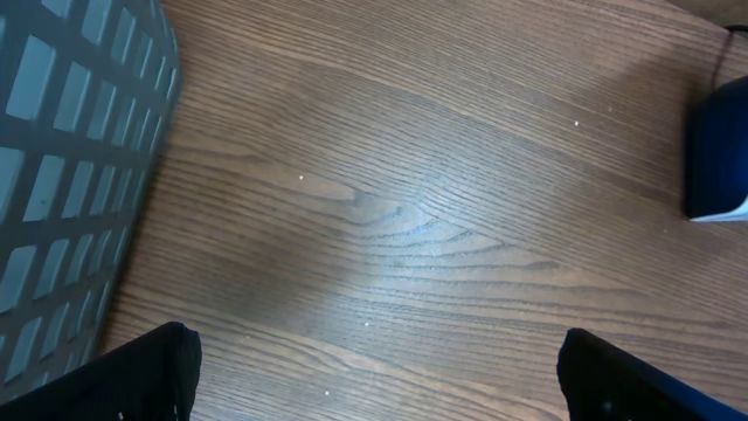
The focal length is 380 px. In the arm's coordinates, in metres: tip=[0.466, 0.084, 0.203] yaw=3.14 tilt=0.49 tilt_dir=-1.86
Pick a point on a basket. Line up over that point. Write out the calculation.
Basket: pixel (70, 176)
Going straight down, the gripper lands at: (334, 257)
Offset right in the image: about -0.119 m
Offset up in the image: about 0.050 m
Image right, in the arm's axes = (cos(yaw), sin(yaw)) = (cos(3.14), sin(3.14)) = (-1.000, 0.002)
Image up, in the arm's axes = (-sin(yaw), cos(yaw)) = (-0.002, -1.000)
Move = offset right * image right + offset up * image up = -0.119 * (-1.000, 0.002) + 0.050 * (-0.002, -1.000) = (0.119, -0.050) m
New position = tip + move = (0.466, 0.084) + (0.119, -0.050) = (0.585, 0.034) m
Distance to move = sqrt(0.119^2 + (-0.050)^2) = 0.129 m
Lined up before the move (within 0.02 m)? 0.129 >= 0.02, so no
